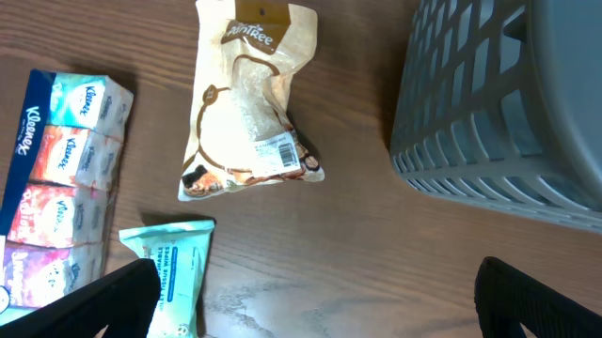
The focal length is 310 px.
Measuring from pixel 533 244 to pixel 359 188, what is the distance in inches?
8.58

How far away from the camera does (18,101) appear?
33.4cm

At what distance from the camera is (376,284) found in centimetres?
33.9

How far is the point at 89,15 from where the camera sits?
350 millimetres

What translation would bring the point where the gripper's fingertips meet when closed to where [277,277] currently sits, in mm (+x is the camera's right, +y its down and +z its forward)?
(-26, 84, 237)

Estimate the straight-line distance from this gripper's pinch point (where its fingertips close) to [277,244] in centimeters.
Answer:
24.7

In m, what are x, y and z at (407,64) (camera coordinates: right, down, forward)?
(0.112, -0.113, 0.326)

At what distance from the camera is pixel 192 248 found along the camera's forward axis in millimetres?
303

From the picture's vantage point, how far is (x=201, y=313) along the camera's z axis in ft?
1.060

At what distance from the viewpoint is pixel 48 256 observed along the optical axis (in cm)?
26.4

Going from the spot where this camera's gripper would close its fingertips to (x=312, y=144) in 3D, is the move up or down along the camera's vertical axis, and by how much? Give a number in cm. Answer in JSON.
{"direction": "up", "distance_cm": 6.3}

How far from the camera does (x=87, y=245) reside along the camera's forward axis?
291 millimetres

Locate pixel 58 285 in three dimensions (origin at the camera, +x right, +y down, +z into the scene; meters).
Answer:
(-0.213, 0.102, 0.264)

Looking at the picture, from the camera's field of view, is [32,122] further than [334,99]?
No

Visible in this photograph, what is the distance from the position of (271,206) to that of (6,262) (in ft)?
0.776

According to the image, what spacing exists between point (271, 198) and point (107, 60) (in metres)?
0.245

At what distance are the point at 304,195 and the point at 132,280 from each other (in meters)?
0.267

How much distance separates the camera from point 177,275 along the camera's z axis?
289 millimetres

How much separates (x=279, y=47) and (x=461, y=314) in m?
0.356

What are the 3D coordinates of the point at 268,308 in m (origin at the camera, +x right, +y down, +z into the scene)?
(-0.037, 0.150, 0.328)

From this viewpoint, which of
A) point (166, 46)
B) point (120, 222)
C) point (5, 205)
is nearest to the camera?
point (5, 205)

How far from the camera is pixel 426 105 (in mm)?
229

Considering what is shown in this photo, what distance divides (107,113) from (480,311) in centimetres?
33.3

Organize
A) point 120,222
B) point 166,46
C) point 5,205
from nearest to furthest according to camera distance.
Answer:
point 5,205, point 120,222, point 166,46

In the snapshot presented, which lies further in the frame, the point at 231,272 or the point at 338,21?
the point at 338,21

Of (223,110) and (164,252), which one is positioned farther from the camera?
(223,110)

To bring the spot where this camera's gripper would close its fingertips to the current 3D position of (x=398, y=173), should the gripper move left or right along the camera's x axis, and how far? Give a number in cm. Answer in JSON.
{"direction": "right", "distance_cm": 10.5}
